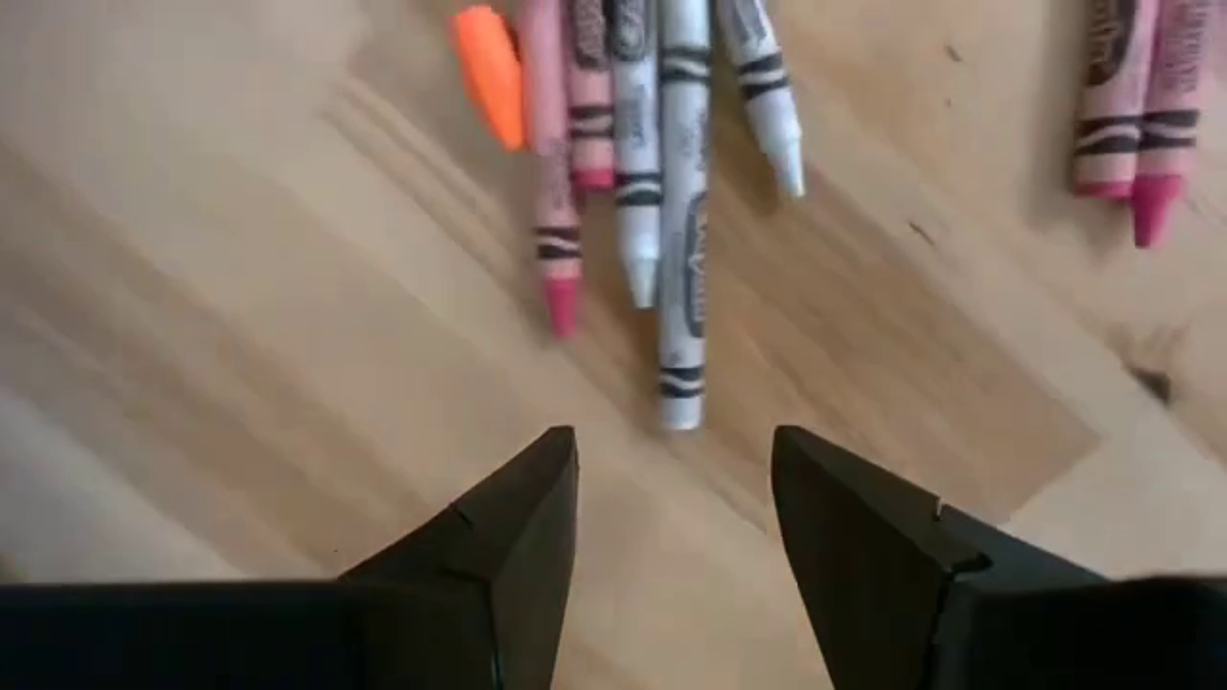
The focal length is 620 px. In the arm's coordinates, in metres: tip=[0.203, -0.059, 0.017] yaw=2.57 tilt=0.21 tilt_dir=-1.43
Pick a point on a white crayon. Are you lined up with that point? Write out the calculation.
White crayon: at (633, 37)
Spot straight below the gripper: (690, 410)
Offset right in the picture: about -0.012 m
Offset up in the picture: about 0.073 m
Picture right, in the arm's axes = (cos(yaw), sin(yaw)) = (cos(2.57), sin(2.57)) = (-0.841, 0.541)
Picture up, in the arm's axes = (-sin(yaw), cos(yaw)) = (-0.541, -0.841)
Move = offset right * picture right + offset up * picture up = -0.012 * (-0.841, 0.541) + 0.073 * (-0.541, -0.841) = (-0.029, -0.068) m
Goal = tip + move = (0.203, -0.059) + (-0.029, -0.068) = (0.174, -0.127) m
Distance to move = sqrt((-0.029)^2 + (-0.068)^2) = 0.074 m
Lined up (within 0.02 m)? 0.074 >= 0.02, so no
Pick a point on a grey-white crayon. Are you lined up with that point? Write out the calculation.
Grey-white crayon: at (756, 54)
Spot straight below the gripper: (690, 410)
Offset right in the picture: about 0.011 m
Offset up in the picture: about 0.070 m
Picture right, in the arm's axes = (cos(yaw), sin(yaw)) = (cos(2.57), sin(2.57)) = (-0.841, 0.541)
Picture up, in the arm's axes = (-sin(yaw), cos(yaw)) = (-0.541, -0.841)
Move = offset right * picture right + offset up * picture up = 0.011 * (-0.841, 0.541) + 0.070 * (-0.541, -0.841) = (-0.047, -0.053) m
Goal = tip + move = (0.203, -0.059) + (-0.047, -0.053) = (0.156, -0.112) m
Distance to move = sqrt((-0.047)^2 + (-0.053)^2) = 0.071 m
Lined up (within 0.02 m)? 0.071 >= 0.02, so no
